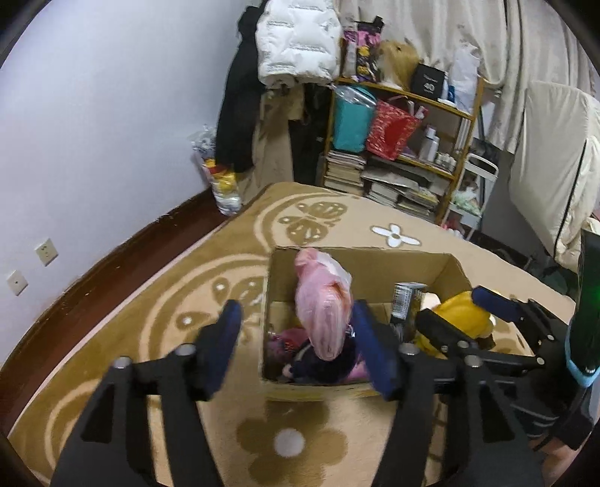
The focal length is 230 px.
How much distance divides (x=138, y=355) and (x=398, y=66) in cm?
129.9

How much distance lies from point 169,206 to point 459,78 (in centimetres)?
158.2

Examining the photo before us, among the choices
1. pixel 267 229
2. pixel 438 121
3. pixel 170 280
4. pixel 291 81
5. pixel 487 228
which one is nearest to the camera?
pixel 170 280

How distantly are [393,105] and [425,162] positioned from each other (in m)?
0.33

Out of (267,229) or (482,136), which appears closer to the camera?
(267,229)

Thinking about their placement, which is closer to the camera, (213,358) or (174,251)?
(213,358)

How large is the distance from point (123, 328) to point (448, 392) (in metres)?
0.38

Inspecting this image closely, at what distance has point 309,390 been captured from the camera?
6.00 inches

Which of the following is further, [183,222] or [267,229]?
[183,222]

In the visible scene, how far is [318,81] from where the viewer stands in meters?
0.75

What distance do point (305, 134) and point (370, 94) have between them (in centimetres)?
41.5

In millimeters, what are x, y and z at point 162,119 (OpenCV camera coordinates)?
(-600, -560, 796)

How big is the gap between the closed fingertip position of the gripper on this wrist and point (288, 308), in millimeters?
184

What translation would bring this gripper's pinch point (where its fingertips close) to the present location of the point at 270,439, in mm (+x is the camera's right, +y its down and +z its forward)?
(-28, 173, 50)

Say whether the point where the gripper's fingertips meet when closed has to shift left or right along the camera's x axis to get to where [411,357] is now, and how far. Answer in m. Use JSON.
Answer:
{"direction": "right", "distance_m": 0.044}

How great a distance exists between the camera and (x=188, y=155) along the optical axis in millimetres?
1027

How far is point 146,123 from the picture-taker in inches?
28.98

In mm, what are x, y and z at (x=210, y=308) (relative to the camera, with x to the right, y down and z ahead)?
(-126, 92, 312)

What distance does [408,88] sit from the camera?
826 millimetres

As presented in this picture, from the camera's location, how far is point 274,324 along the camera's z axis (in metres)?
0.29

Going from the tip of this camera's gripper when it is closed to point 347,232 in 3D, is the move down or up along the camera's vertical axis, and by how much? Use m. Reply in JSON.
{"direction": "up", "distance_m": 0.059}

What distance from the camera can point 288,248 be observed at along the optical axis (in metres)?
0.24

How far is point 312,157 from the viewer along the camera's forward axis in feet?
3.88

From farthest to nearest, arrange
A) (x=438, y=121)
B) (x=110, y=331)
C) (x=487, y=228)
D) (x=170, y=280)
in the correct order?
(x=487, y=228)
(x=438, y=121)
(x=170, y=280)
(x=110, y=331)

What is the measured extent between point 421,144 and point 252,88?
0.87 metres

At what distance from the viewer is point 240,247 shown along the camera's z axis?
1.383 feet

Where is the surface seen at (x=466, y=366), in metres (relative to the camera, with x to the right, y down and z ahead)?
(0.067, 0.049, 0.064)
